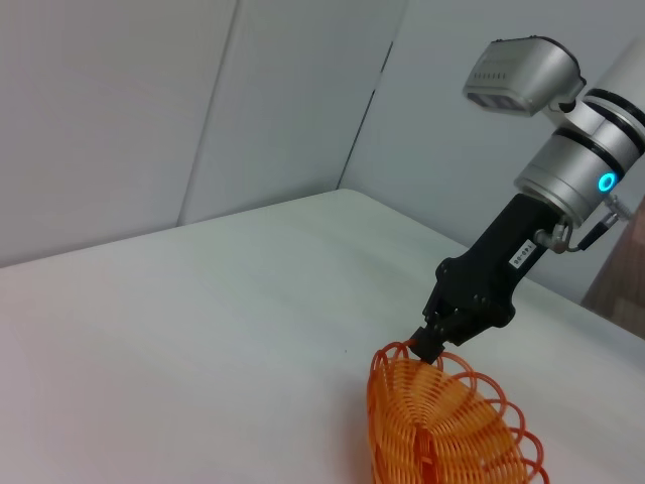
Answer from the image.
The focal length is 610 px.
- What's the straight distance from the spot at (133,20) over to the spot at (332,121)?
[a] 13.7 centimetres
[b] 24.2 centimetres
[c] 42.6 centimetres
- c
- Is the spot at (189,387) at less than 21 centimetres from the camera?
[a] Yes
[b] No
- b
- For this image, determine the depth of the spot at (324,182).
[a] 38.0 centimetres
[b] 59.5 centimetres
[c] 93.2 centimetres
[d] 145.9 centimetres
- c
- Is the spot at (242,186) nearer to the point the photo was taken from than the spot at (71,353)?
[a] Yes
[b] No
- b
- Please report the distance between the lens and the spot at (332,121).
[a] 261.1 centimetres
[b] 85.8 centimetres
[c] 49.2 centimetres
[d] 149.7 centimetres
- b
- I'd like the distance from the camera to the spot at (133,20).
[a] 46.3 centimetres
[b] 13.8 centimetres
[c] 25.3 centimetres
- a
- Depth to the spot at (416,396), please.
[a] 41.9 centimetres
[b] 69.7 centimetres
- a
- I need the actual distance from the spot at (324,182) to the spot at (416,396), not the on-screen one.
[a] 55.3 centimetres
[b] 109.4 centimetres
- a
